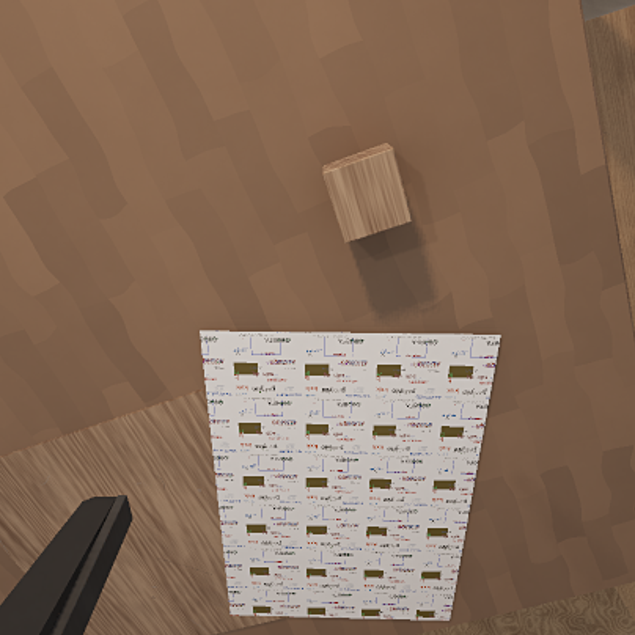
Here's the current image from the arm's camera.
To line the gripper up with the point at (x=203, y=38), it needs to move 7 centimeters to the left.
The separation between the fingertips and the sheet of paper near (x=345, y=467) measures 33 centimeters.
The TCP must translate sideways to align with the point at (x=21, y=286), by 21 centimeters to the left.
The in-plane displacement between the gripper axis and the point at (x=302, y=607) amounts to 2 centimeters to the left and 37 centimeters down.
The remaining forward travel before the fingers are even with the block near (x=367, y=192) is 22 centimeters.
